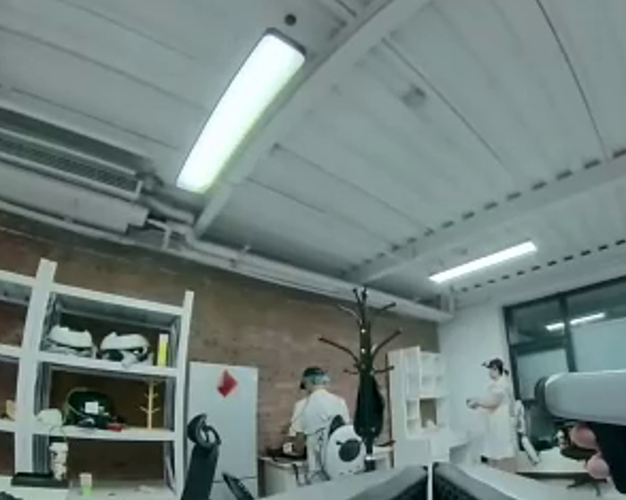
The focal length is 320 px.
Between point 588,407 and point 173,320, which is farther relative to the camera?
point 173,320

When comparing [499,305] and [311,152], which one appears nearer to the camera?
[311,152]

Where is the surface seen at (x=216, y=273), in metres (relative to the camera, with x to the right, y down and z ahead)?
(-0.878, 0.199, 3.030)

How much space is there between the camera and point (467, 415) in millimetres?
3583

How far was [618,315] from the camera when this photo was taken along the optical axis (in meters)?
2.507

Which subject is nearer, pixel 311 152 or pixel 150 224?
pixel 311 152

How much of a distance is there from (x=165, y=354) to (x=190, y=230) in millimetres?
970

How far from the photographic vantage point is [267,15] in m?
1.393

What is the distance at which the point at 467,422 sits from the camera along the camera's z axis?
3547mm

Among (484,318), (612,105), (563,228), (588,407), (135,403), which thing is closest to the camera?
(588,407)

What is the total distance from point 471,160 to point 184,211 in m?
2.173

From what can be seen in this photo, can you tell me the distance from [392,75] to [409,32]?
25.3 cm

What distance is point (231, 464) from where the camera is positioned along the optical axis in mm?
1948

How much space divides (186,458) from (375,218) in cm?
230.0

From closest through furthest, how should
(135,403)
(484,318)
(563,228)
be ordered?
(135,403) → (563,228) → (484,318)

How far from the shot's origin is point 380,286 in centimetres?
387.1

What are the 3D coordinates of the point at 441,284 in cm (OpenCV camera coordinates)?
(166.0, 43.0, 395.2)

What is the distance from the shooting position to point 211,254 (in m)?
2.768

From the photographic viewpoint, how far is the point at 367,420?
1154 mm

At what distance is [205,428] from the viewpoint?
1.597 m

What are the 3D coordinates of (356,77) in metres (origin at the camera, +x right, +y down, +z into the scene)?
(0.182, -0.911, 1.635)

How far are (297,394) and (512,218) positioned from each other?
2520mm

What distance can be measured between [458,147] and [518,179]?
0.602 metres
